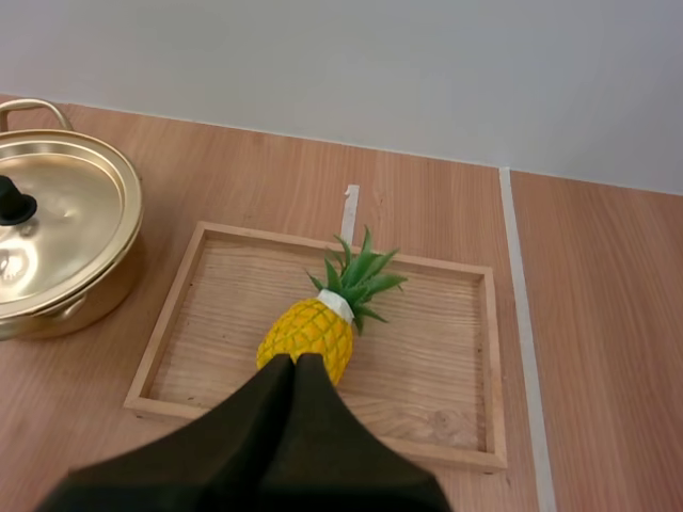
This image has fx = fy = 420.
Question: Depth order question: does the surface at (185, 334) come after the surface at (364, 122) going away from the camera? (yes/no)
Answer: No.

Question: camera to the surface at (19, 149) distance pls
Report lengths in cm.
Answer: 32.3

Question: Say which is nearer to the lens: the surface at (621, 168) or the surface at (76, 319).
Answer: surface at (76, 319)

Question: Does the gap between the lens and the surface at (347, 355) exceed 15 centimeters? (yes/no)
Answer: Yes.

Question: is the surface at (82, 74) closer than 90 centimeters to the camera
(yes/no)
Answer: Yes.

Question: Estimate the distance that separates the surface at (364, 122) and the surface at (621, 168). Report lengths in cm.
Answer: 28.1

